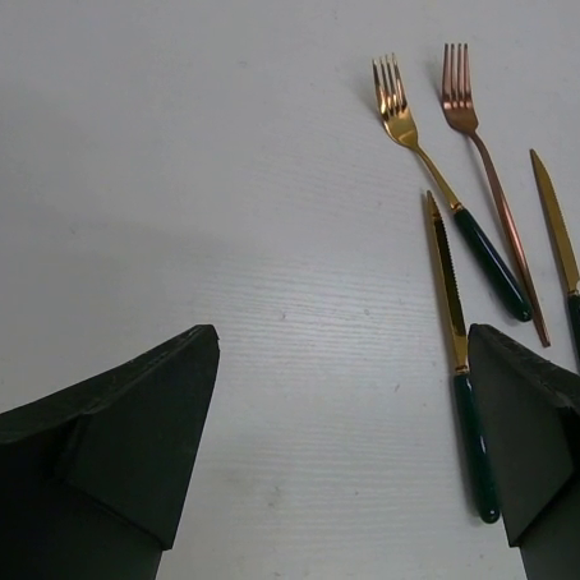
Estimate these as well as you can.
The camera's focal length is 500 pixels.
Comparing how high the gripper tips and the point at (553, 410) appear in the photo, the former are higher.
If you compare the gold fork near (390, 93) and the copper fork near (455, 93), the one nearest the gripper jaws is the gold fork.
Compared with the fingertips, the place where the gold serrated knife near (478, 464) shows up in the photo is lower.
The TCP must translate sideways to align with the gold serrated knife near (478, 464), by 7.2cm to the right.
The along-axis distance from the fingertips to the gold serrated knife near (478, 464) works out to 1.3cm.
